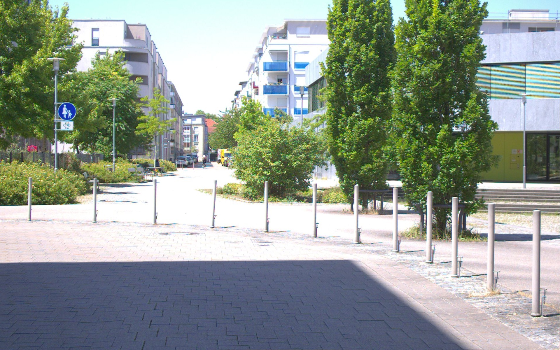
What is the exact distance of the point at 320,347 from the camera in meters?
7.89

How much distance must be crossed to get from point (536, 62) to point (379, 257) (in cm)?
4274

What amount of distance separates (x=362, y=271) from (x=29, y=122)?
28127 millimetres

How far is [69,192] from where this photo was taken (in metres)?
31.2

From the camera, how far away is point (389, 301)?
10.4 metres

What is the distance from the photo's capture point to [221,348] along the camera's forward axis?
305 inches

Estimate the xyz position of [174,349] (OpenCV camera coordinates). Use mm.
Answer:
(-789, 1346, 7597)

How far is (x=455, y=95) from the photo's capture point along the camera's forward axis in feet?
57.5

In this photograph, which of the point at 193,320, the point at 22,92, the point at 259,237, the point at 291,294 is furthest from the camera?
the point at 22,92

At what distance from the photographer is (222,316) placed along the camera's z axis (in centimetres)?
923

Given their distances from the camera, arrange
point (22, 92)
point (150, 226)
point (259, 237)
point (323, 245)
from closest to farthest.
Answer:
point (323, 245), point (259, 237), point (150, 226), point (22, 92)

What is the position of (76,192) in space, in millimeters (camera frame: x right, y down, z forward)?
(-6340, 666, 31436)

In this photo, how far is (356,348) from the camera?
7889mm

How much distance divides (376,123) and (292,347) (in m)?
18.3

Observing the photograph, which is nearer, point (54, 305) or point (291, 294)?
point (54, 305)

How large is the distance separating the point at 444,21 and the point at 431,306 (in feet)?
26.7

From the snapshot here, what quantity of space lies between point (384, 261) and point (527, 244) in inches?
159

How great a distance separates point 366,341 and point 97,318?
100 inches

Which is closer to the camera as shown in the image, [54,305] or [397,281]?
[54,305]

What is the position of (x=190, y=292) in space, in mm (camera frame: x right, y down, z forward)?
(-948, 1304, 10839)

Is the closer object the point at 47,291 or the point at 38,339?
the point at 38,339

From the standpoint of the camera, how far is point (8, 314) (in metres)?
9.50

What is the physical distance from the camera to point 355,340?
8237 millimetres
